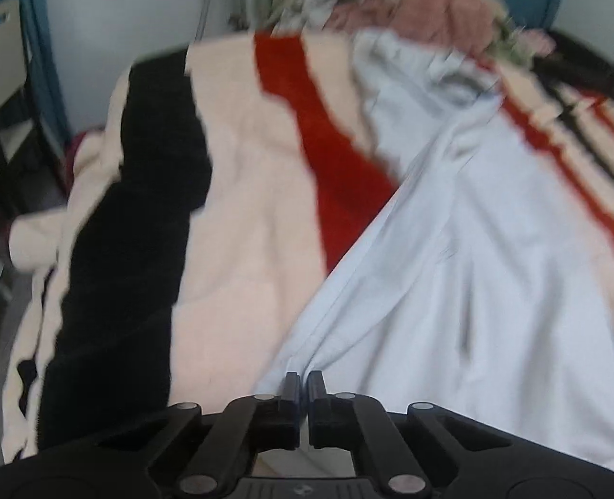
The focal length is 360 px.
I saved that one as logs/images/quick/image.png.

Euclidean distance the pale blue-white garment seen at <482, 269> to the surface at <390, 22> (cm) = 113.7
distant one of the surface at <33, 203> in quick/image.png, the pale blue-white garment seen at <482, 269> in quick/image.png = surface at <33, 203> in quick/image.png
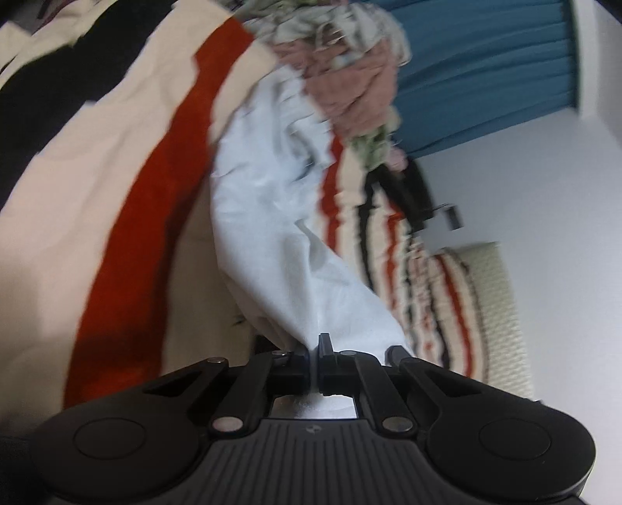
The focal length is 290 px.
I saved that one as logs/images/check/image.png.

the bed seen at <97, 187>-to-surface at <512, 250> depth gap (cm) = 141.3
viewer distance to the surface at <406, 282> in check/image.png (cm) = 108.4
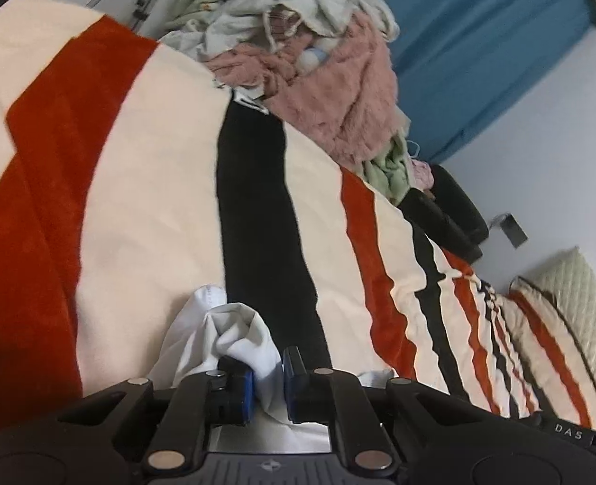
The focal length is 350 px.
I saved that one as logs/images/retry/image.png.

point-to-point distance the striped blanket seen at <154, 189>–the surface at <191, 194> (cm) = 3.5
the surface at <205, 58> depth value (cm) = 93.9
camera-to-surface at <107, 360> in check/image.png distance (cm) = 18.5
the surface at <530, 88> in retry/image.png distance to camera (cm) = 177.4
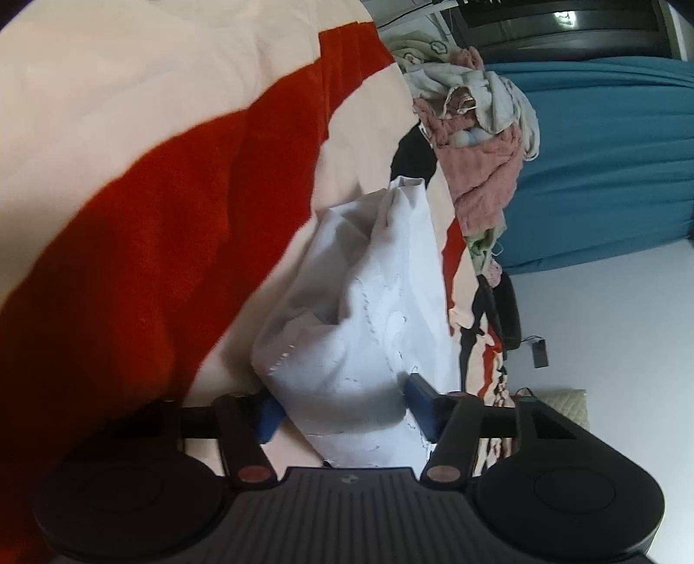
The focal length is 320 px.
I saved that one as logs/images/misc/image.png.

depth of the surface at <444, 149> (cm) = 102.6
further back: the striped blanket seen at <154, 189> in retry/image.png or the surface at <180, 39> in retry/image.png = surface at <180, 39> in retry/image.png
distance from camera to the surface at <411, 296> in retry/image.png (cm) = 53.8
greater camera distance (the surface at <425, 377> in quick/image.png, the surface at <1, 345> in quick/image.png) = surface at <1, 345> in quick/image.png
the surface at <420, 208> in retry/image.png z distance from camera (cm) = 130.6
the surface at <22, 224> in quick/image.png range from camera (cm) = 32.1
